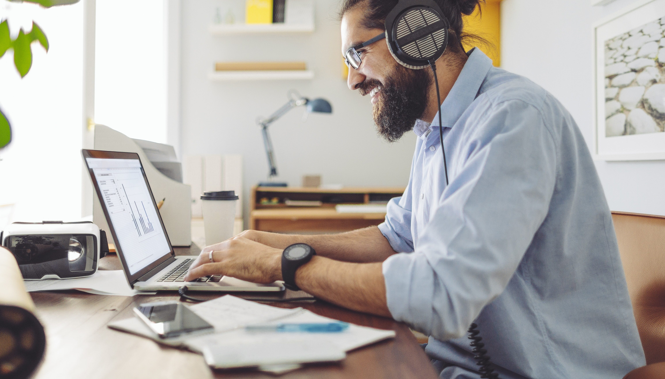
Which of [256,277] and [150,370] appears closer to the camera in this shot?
[150,370]

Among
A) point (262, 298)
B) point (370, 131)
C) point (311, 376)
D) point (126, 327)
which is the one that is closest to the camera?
point (311, 376)

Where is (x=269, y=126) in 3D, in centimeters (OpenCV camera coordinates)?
(-44, -44, 367)

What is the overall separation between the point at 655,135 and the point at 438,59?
0.93 meters

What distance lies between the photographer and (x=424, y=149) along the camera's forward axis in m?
1.25

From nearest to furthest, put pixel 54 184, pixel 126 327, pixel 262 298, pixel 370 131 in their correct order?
pixel 126 327, pixel 262 298, pixel 54 184, pixel 370 131

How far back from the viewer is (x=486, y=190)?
31.5 inches

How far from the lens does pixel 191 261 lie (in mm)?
1297

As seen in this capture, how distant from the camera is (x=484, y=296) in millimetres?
762

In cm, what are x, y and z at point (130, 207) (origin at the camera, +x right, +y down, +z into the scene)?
(-43, 4, 111)

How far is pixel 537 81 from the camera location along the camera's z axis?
8.94 feet

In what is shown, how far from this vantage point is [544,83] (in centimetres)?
256

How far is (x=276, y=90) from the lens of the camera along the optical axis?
3.64 metres

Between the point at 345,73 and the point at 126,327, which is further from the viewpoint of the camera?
the point at 345,73

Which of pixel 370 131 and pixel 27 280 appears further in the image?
pixel 370 131

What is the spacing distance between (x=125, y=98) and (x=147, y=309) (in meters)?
2.75

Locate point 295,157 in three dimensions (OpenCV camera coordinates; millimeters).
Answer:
(-262, -221, 3673)

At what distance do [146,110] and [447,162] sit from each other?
2.80m

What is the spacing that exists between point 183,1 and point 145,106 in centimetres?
81

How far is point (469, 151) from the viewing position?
912 millimetres

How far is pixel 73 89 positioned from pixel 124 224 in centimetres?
229

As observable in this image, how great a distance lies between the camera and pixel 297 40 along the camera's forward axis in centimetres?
363

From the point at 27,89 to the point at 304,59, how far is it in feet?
5.72
